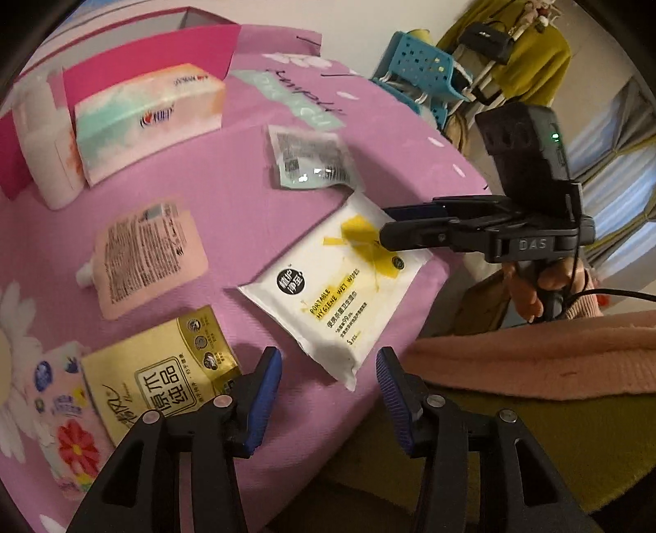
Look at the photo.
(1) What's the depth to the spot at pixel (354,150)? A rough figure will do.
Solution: 9 inches
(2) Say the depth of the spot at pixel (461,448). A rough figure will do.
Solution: 2 inches
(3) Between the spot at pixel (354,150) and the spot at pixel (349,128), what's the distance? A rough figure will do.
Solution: 2 inches
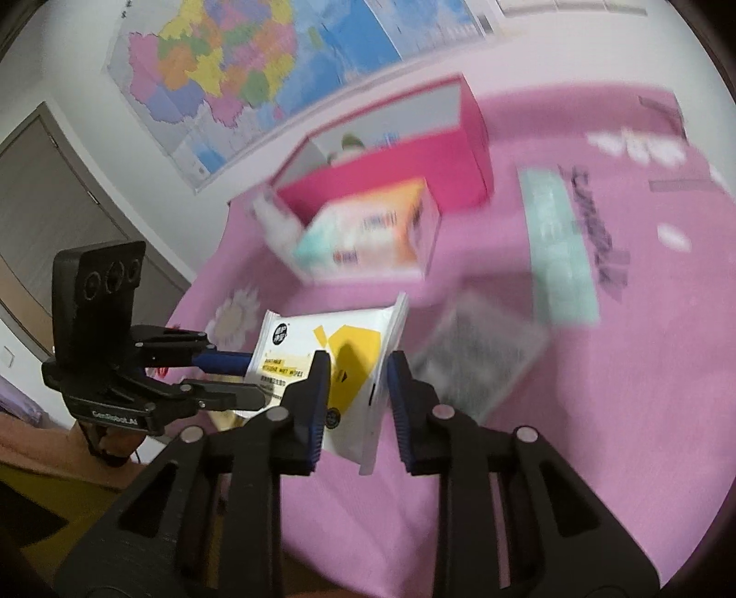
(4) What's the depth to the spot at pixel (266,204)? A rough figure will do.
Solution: 11 inches
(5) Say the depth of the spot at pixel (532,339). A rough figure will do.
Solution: 6 inches
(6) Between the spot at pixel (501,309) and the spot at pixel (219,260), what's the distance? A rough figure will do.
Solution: 23 inches
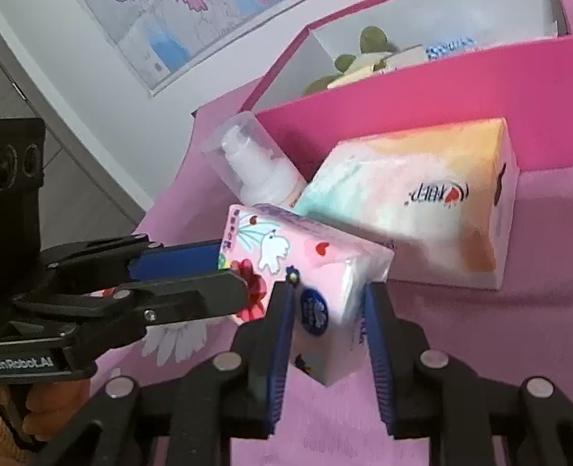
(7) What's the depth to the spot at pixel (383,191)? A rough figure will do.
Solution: 7 inches
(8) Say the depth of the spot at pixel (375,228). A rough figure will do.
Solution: 7 inches
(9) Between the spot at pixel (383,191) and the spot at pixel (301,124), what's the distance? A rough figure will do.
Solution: 4 inches
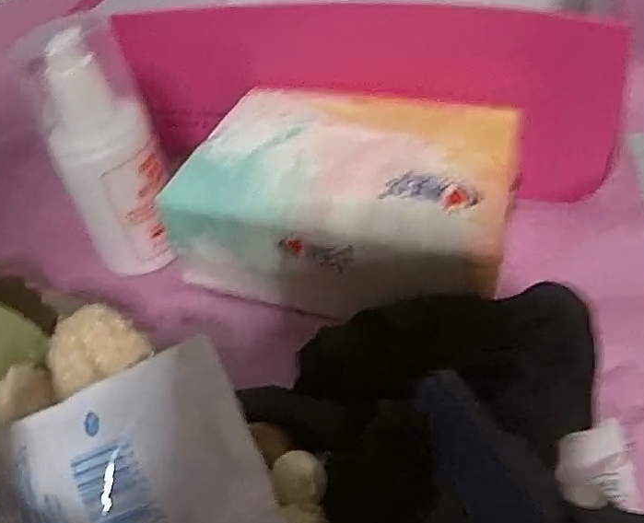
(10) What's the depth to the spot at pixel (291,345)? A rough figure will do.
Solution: 9 inches
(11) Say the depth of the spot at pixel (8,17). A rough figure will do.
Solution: 20 inches
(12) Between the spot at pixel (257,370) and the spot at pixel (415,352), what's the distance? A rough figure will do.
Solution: 3 inches
